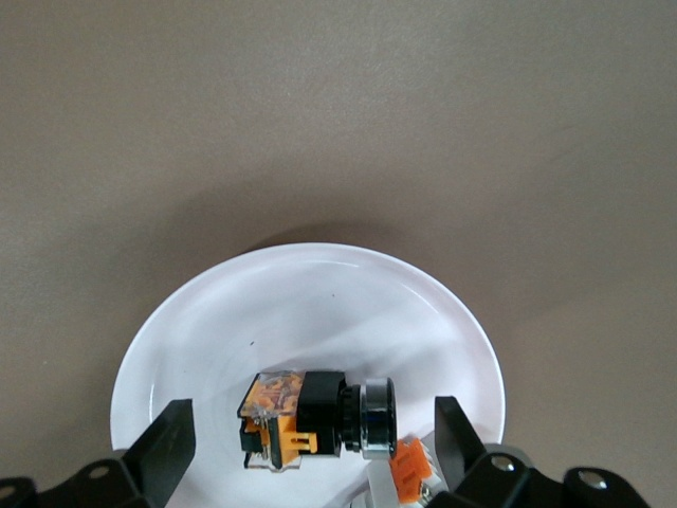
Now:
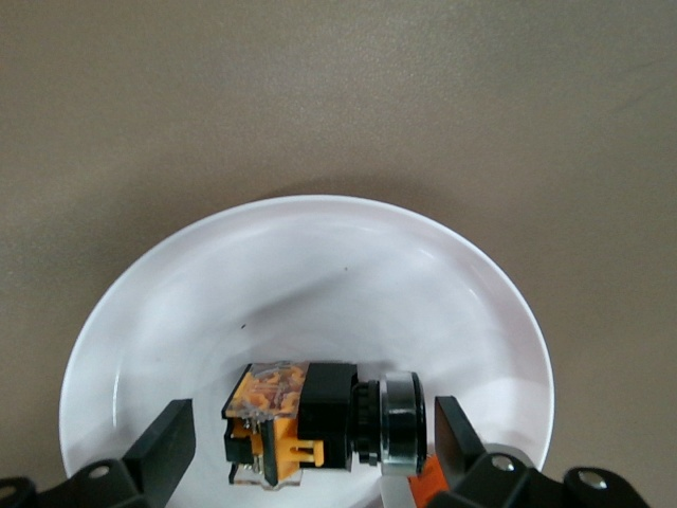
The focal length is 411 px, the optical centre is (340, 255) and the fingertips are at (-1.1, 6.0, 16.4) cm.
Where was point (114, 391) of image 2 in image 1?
[150, 397]
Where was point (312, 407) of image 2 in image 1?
[307, 407]
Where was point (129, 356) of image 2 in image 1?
[161, 370]
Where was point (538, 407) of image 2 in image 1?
[493, 402]
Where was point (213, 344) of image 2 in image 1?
[228, 358]
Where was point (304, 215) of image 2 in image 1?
[298, 256]
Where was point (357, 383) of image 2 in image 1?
[344, 387]
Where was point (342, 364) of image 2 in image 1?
[332, 372]
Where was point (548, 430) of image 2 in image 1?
[502, 420]
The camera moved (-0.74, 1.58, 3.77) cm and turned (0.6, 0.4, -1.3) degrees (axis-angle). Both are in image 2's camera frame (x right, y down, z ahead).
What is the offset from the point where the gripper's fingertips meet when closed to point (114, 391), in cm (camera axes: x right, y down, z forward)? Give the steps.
Match in image 1: (150, 397)
Lens distortion: small
Without the rotation = (150, 397) rotated by (-0.6, -0.4, 1.3) degrees = (143, 398)
Shift in x = 143 − 114 = 29 px
Pixels from centre = 143 − 340 = -197 px
Depth = (focal length × move right − pixels from centre × move ahead) / shift = (411 × (-0.74) − (-197) × 3.77) / 29 = (-304.14 − (-742.69)) / 29 = 438.55 / 29 = 15.1 cm
Right of the camera = (x − centre x) × depth / focal length = (114 − 340) × 15.1 / 411 = -8.3 cm
Down from the camera = (y − centre y) × depth / focal length = (391 − 255) × 15.1 / 411 = 5.0 cm
From the fingertips = (right, down, depth) − fingertips = (-8.3, 5.0, 15.1) − (-1.1, 6.0, 16.4) = (-7.2, -1.0, -1.3) cm
Is that point where the fingertips would close? no
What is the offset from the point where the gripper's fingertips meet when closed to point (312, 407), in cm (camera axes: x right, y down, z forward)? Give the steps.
Match in image 1: (307, 407)
Lens distortion: small
Without the rotation = (307, 407) rotated by (-0.6, -0.4, 1.3) degrees = (300, 411)
Shift in x = 300 − 312 = -12 px
Pixels from centre = 300 − 340 = -40 px
Depth = (focal length × move right − pixels from centre × move ahead) / shift = (411 × (-0.74) − (-40) × 3.77) / (-12) = (-304.14 − (-150.8)) / (-12) = -153.34 / (-12) = 12.8 cm
Right of the camera = (x − centre x) × depth / focal length = (312 − 340) × 12.8 / 411 = -0.9 cm
Down from the camera = (y − centre y) × depth / focal length = (407 − 255) × 12.8 / 411 = 4.7 cm
From the fingertips = (right, down, depth) − fingertips = (-0.9, 4.7, 12.8) − (-1.1, 6.0, 16.4) = (0.2, -1.3, -3.6) cm
Is that point where the fingertips would close? maybe
